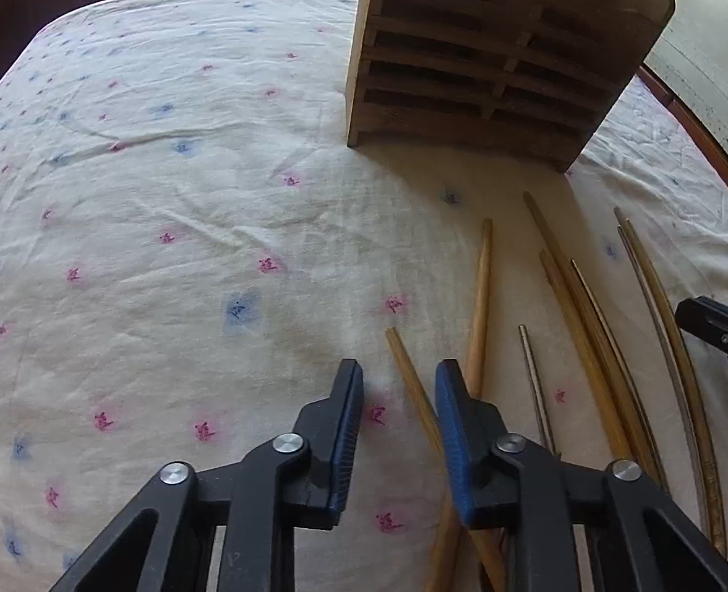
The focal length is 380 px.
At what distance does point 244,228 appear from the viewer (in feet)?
0.543

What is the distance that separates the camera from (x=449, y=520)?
0.121 meters

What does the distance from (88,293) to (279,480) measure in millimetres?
128

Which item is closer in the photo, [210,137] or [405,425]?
[405,425]

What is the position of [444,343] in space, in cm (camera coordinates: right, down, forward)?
(3.3, 1.9, 15.5)

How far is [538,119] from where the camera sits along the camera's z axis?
0.632 ft

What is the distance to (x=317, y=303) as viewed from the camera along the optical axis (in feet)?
0.507

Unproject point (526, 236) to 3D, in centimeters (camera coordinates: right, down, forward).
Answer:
(8.6, -3.1, 19.1)

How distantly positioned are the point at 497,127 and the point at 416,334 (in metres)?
0.134

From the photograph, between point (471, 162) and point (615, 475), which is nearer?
point (615, 475)

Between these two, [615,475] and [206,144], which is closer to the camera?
[615,475]

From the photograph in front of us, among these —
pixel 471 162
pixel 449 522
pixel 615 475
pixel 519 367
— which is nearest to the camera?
pixel 615 475

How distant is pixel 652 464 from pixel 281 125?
26.8 centimetres

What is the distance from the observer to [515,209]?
0.655 feet

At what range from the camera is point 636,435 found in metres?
0.143

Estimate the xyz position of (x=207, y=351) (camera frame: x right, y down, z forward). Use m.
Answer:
(-0.060, 0.021, 0.138)

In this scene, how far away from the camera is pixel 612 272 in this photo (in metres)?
0.192

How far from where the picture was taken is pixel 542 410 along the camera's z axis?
0.145 metres

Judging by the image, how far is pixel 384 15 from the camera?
13.8 cm

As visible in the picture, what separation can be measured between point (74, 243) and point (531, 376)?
0.221m

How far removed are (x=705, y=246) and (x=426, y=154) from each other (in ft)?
0.841

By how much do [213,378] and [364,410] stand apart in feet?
0.187

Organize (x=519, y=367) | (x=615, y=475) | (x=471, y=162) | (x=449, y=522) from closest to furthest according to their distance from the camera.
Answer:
(x=615, y=475)
(x=449, y=522)
(x=519, y=367)
(x=471, y=162)
